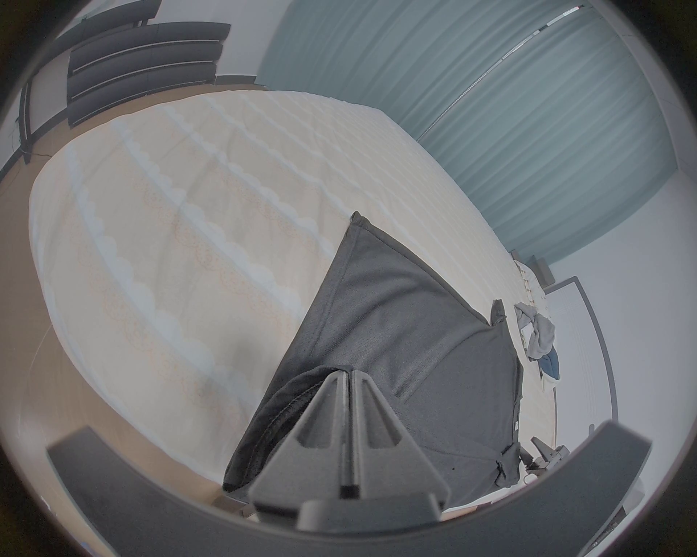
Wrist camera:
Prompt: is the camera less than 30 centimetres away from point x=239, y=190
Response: yep

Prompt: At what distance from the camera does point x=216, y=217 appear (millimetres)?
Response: 147

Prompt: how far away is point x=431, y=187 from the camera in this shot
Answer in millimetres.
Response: 579

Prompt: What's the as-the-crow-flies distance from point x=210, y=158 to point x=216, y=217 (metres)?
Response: 0.096

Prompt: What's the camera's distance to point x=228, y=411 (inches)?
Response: 3.7

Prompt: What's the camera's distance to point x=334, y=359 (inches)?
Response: 5.9

